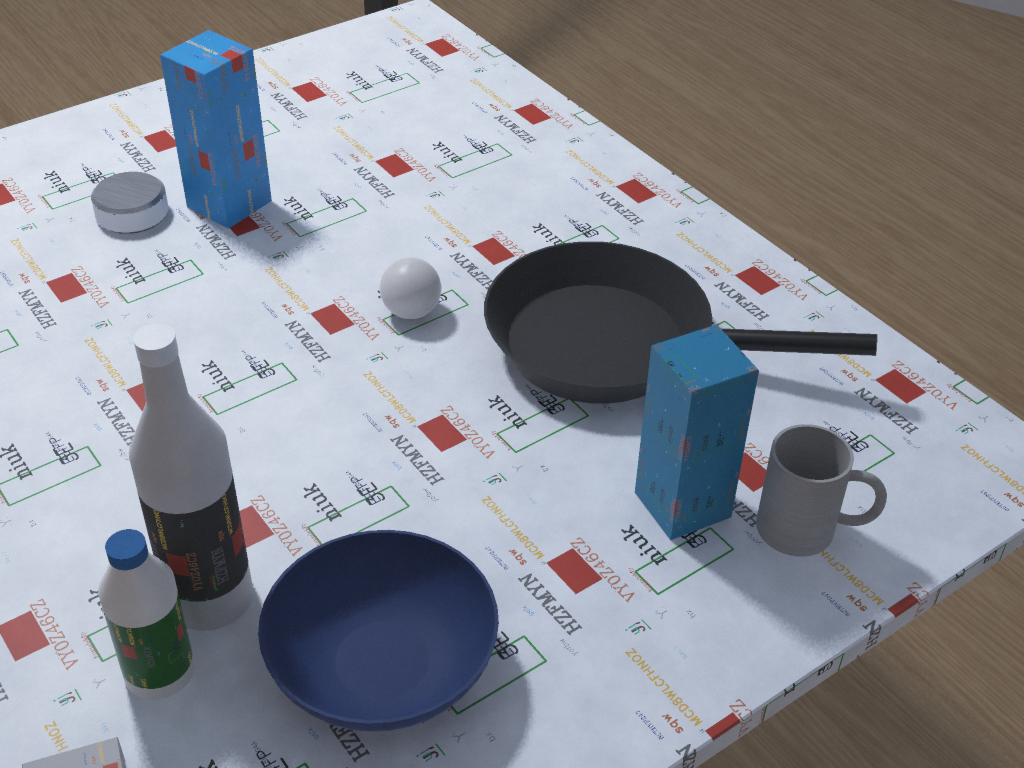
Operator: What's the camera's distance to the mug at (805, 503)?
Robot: Approx. 1.19 metres
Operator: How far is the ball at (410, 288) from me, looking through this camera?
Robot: Approx. 1.43 metres
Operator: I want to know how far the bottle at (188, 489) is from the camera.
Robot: Approx. 1.05 metres
